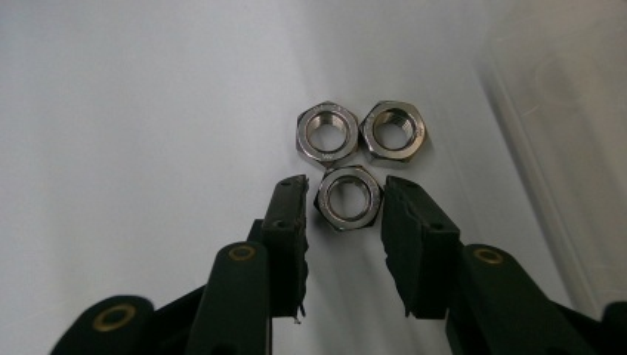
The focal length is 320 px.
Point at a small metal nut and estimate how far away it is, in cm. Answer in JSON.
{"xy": [351, 173], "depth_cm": 11.2}
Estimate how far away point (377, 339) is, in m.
0.11
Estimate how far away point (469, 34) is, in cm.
12.7
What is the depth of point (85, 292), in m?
0.12
